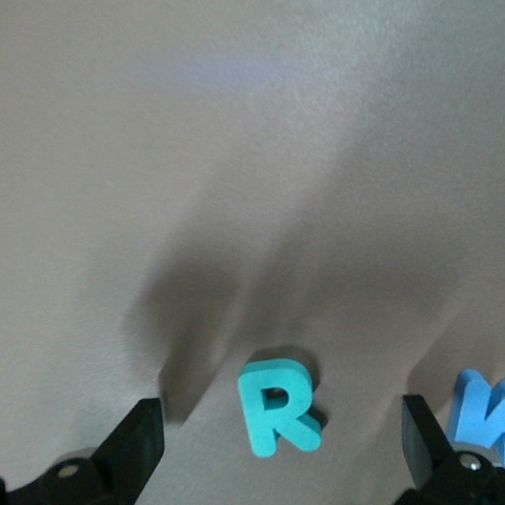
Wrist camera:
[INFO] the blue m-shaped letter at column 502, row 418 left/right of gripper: right
